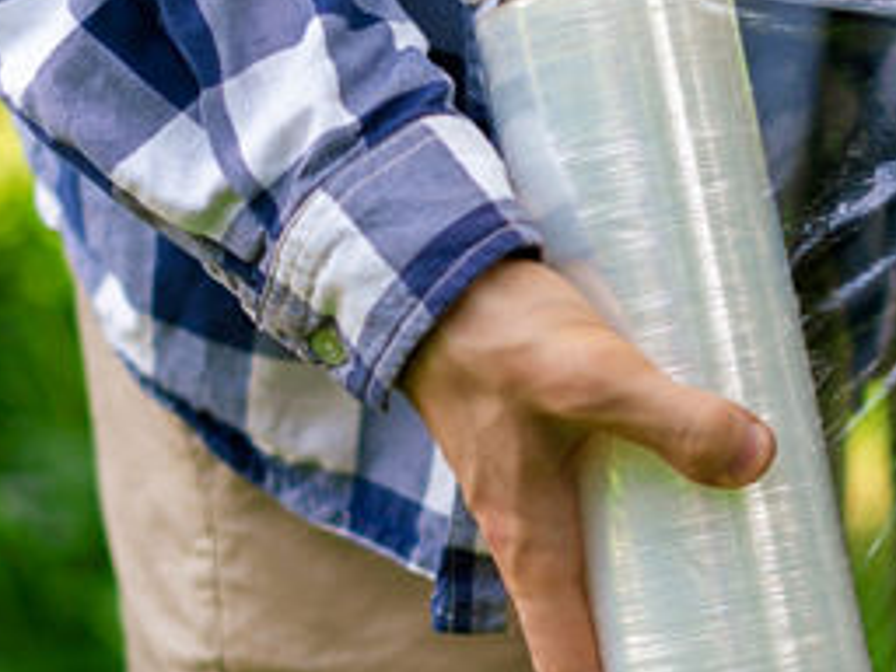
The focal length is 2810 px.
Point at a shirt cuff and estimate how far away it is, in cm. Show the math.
Location: (390, 250)
Opposite edges: (299, 351), (488, 141)
Size in the image = sqrt((488 - 299)^2 + (351 - 141)^2) = 283 px
True size ≈ 9.5 cm
Distance from the camera = focal length * true size / size in the image = 2810 * 9.5 / 283 = 94.3 cm
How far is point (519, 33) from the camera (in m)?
0.94
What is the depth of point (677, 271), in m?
0.93
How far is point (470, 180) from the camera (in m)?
0.94
